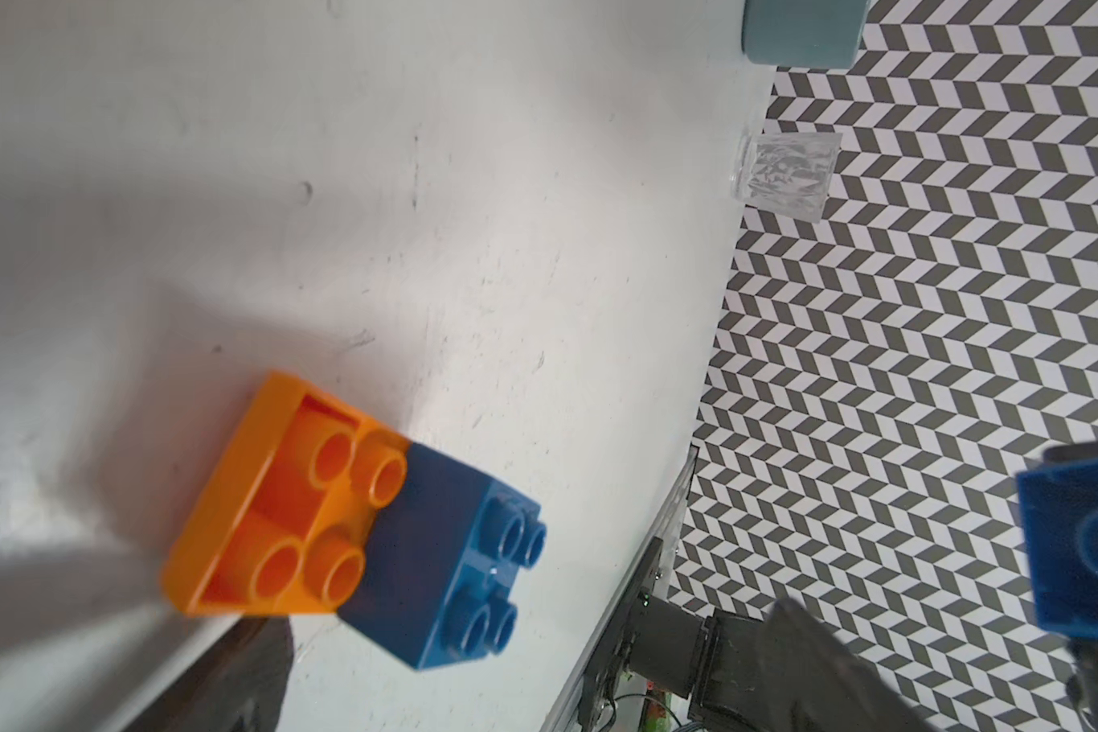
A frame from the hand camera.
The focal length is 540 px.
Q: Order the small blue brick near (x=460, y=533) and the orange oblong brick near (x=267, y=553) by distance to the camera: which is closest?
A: the orange oblong brick
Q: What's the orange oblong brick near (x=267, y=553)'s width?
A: 0.030 m
